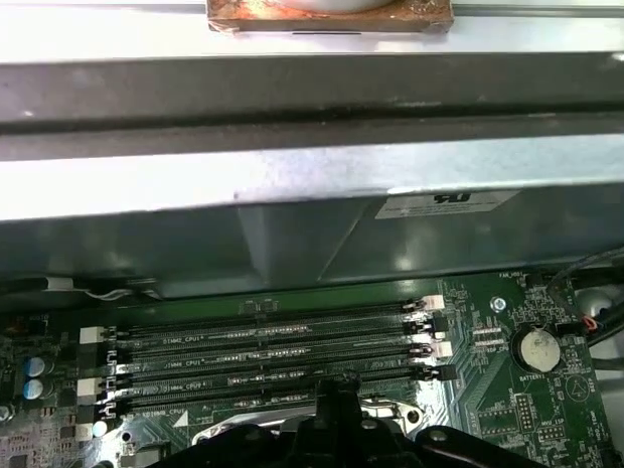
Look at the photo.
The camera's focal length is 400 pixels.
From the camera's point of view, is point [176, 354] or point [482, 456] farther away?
point [176, 354]
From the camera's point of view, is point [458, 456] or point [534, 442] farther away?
point [534, 442]
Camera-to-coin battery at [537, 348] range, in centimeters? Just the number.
19.1
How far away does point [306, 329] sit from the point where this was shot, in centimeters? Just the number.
18.8
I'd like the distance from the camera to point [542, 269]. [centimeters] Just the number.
19.8
